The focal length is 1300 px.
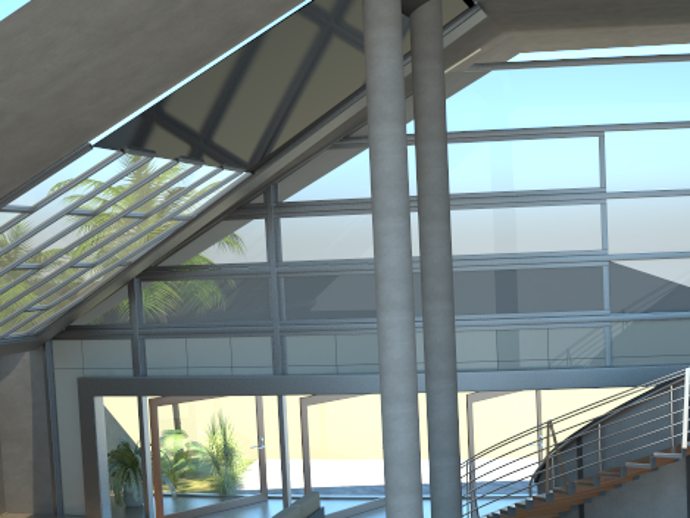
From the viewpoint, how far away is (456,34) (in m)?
17.1

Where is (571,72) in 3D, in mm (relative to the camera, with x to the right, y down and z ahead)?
(3262, -2684, 18829)

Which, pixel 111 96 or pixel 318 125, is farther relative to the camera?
pixel 318 125

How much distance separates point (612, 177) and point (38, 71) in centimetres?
977

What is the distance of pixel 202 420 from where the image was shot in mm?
21021

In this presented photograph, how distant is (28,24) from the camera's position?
1033cm

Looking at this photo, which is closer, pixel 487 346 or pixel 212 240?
pixel 487 346

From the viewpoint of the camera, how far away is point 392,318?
1296cm

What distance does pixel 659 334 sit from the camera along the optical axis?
18.6m

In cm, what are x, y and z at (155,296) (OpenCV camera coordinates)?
(-293, 60, 2082)

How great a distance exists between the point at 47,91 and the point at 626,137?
9.51 m

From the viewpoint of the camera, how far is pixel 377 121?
42.6 ft

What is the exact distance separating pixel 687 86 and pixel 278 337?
280 inches

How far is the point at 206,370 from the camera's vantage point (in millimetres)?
20474

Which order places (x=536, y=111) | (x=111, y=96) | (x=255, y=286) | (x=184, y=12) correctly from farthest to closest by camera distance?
(x=255, y=286)
(x=536, y=111)
(x=111, y=96)
(x=184, y=12)

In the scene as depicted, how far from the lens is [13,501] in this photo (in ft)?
72.5

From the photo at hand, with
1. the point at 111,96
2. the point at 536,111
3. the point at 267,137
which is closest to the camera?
the point at 111,96

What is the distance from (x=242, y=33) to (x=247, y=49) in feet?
1.32

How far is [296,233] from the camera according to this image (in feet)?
65.3

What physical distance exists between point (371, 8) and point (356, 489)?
9.48 metres

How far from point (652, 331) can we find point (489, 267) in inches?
101

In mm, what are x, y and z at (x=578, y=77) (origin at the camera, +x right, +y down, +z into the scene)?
(3366, -2620, 18803)

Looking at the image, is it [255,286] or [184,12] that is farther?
[255,286]
